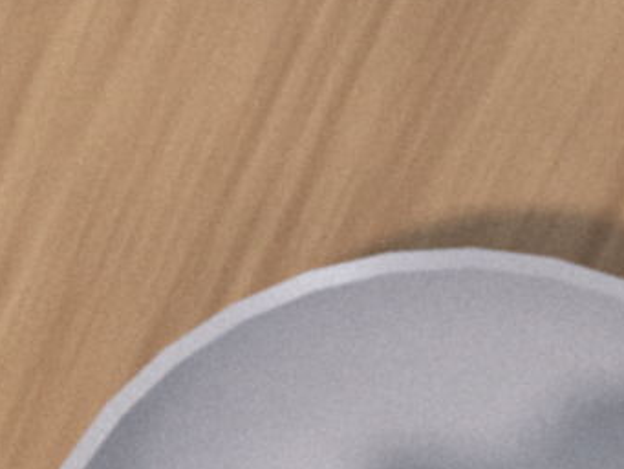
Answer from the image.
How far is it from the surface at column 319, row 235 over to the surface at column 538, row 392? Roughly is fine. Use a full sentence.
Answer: The surface at column 538, row 392 lies at a distance from the surface at column 319, row 235 of about 6 cm.
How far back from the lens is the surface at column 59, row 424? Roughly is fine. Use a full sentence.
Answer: Along the camera's viewing axis, the surface at column 59, row 424 is 15 cm out.
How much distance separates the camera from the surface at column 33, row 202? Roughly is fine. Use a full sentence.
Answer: The surface at column 33, row 202 appears at a camera distance of 15 cm.
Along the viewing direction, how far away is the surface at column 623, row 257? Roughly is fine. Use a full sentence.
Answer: The camera sees the surface at column 623, row 257 at a depth of 15 cm.
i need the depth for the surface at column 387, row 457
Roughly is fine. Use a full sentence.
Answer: The distance between the lens and the surface at column 387, row 457 is 15 cm.
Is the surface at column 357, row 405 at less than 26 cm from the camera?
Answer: yep
